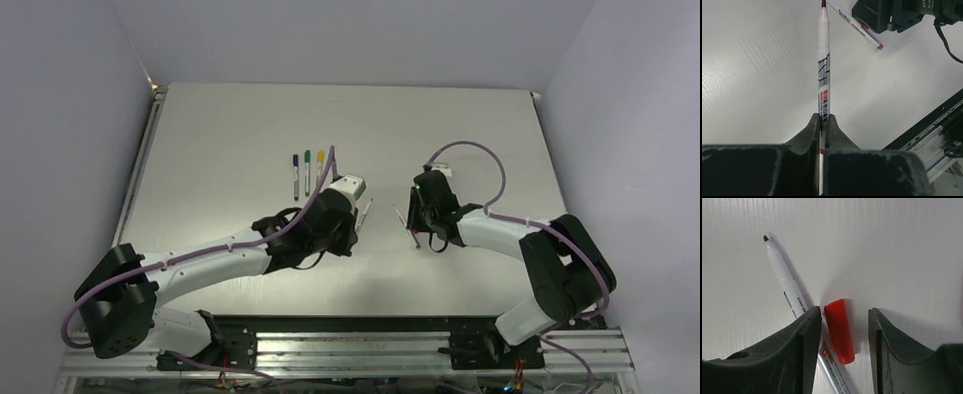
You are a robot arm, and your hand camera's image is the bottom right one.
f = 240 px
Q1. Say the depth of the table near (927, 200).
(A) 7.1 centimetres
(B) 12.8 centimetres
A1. B

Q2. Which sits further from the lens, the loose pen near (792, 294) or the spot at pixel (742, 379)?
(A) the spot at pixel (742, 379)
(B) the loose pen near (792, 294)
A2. B

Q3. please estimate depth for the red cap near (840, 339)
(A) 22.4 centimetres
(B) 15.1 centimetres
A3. B

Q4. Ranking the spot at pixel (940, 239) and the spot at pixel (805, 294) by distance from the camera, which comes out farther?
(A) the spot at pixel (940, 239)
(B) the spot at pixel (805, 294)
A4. B

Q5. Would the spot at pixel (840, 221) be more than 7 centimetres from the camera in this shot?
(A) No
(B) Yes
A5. B

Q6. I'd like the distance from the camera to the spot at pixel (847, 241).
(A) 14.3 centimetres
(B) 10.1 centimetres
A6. A

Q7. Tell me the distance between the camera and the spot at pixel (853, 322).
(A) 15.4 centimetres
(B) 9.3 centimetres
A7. A

